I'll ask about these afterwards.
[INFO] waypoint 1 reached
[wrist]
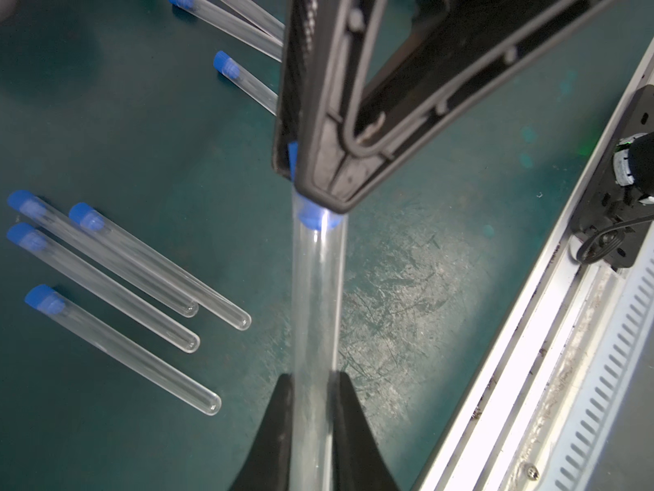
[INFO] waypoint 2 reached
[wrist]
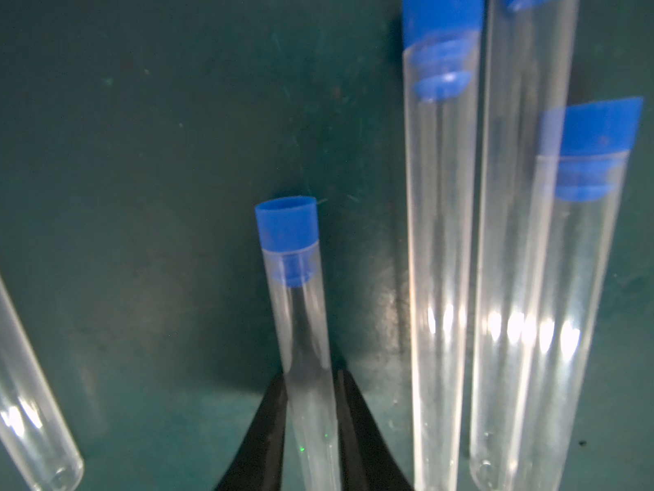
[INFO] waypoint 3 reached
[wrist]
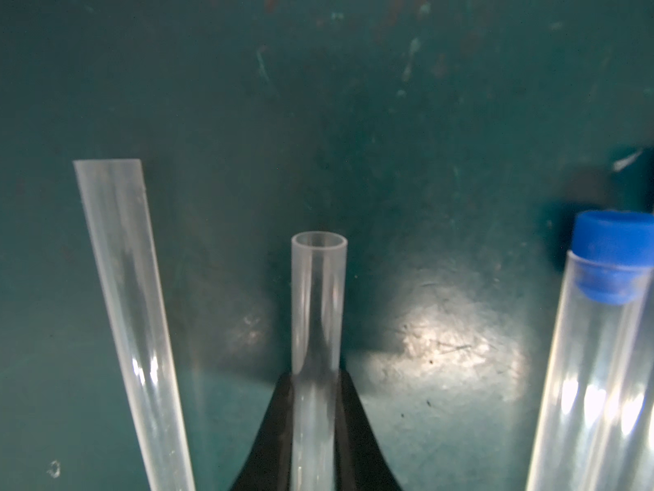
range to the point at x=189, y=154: 8 centimetres
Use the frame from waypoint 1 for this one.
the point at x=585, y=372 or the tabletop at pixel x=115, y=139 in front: the tabletop at pixel x=115, y=139
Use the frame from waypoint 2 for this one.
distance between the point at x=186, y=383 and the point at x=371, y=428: 6 centimetres
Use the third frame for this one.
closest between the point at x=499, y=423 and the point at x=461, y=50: the point at x=461, y=50
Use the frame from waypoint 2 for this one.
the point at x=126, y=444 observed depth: 10 centimetres
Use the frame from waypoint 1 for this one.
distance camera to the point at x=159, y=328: 21 centimetres
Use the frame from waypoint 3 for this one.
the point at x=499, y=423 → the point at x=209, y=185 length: 12 centimetres
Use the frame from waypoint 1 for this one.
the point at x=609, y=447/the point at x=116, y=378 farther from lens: the point at x=609, y=447
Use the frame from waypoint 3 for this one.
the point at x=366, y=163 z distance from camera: 7 centimetres
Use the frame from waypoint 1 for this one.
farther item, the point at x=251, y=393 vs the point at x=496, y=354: the point at x=496, y=354
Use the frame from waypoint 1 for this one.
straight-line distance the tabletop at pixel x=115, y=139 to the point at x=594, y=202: 45 centimetres
